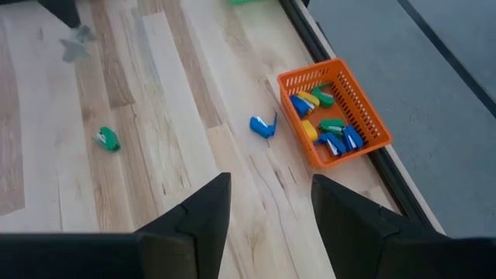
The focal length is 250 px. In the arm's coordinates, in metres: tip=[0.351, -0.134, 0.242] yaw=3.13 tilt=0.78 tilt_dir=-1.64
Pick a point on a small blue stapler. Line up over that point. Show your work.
Small blue stapler: pixel (263, 126)
Where the gripper would land: (245, 230)
Offset right in the image ≈ 0.025 m
Offset up in the image ≈ 0.148 m
Image right, in the arm's axes = (cos(yaw), sin(yaw)) = (cos(3.13), sin(3.13)) = (-1.000, 0.012)
Image up, in the arm's axes = (-sin(yaw), cos(yaw)) = (-0.012, -1.000)
Move = offset right × image right + offset up × image up = 0.025 × (-1.000, 0.012) + 0.148 × (-0.012, -1.000) = (-0.027, -0.148) m
Goal = tip + move = (0.351, -0.134) + (-0.027, -0.148) = (0.324, -0.282) m
Length of the move = √((-0.027)² + (-0.148)²) = 0.150 m
Already lined up (within 0.02 m)? 0.150 ≥ 0.02, so no
